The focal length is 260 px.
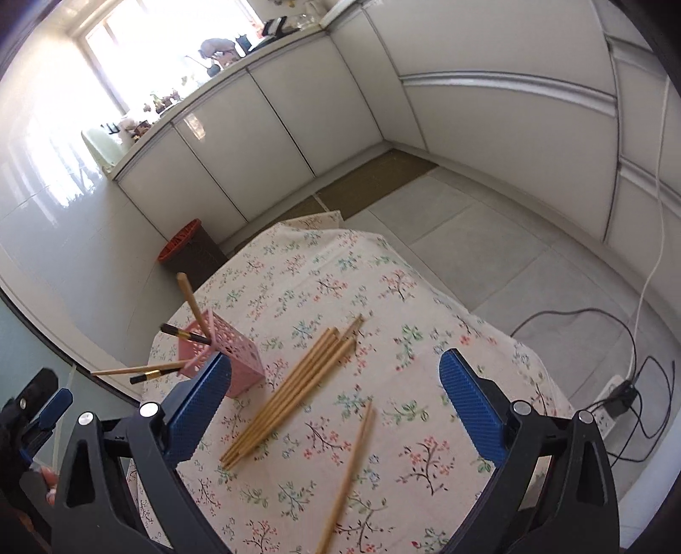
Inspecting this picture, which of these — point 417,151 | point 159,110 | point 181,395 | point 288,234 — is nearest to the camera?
point 181,395

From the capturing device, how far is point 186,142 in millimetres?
906

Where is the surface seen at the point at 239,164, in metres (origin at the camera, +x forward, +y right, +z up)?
(1.062, -0.446, 0.537)

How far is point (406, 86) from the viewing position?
2.297 feet

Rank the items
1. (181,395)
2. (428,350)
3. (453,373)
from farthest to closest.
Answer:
(428,350) > (453,373) > (181,395)

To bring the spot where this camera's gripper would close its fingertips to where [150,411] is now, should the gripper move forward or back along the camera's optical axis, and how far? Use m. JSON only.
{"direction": "back", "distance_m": 0.069}

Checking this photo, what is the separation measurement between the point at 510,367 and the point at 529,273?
43.3 cm

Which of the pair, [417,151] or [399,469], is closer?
[399,469]

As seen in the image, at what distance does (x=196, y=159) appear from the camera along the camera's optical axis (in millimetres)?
970

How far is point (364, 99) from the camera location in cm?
103.3

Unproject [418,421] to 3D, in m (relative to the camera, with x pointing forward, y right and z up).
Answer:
(0.214, 0.077, -0.131)

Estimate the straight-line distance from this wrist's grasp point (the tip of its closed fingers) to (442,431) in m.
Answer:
0.153

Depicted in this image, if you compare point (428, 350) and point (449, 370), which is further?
point (428, 350)

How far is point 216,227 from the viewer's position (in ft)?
3.947

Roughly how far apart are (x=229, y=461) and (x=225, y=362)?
0.264 m

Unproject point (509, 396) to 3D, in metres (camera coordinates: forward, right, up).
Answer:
(0.184, 0.156, -0.103)

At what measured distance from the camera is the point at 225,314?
18.87 inches

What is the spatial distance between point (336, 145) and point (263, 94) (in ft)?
1.423

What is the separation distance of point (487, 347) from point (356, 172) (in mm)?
1198

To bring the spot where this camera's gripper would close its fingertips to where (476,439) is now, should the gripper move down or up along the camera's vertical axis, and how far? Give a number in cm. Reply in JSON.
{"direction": "down", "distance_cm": 1.7}

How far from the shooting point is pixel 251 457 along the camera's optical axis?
0.848 feet

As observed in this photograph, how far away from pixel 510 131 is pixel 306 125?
0.892m

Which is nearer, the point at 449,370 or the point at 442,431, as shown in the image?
the point at 449,370

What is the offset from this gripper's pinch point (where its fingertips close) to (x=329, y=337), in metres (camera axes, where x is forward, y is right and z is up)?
(0.196, -0.011, -0.033)

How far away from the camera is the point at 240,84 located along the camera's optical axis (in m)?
0.837

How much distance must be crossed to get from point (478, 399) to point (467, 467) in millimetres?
163

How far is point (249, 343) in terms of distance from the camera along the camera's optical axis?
368mm
